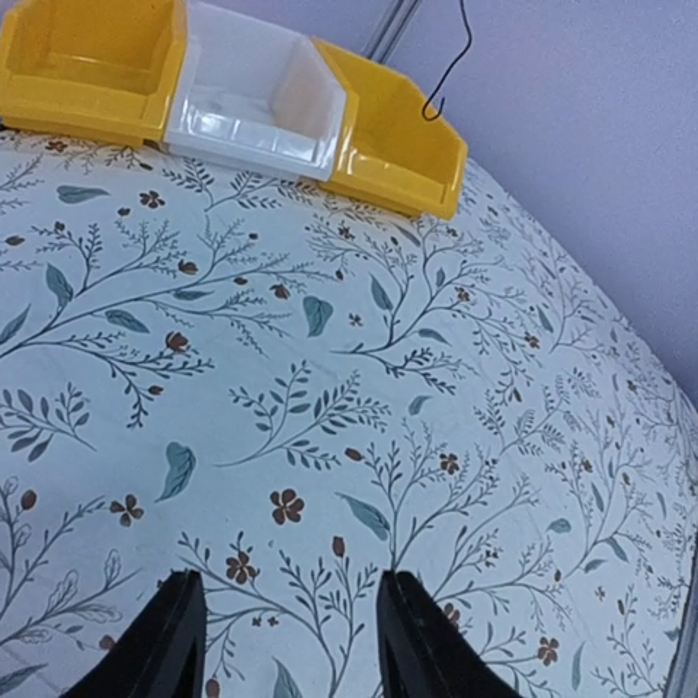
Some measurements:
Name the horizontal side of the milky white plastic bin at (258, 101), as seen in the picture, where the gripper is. right
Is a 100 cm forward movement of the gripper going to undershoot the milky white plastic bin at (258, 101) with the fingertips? no
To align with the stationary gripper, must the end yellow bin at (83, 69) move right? yes
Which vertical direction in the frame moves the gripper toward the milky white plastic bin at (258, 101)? up
